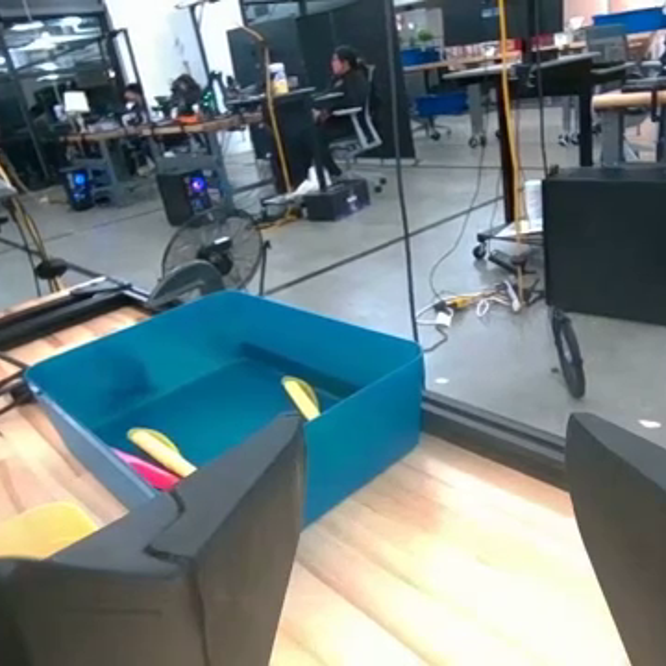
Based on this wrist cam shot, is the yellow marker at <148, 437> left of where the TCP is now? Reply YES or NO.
YES.
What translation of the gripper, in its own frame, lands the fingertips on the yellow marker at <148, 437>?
7.0 inches to the left, 6.4 inches down, 11.1 inches forward.
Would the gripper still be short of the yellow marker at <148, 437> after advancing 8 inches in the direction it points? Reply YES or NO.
YES.
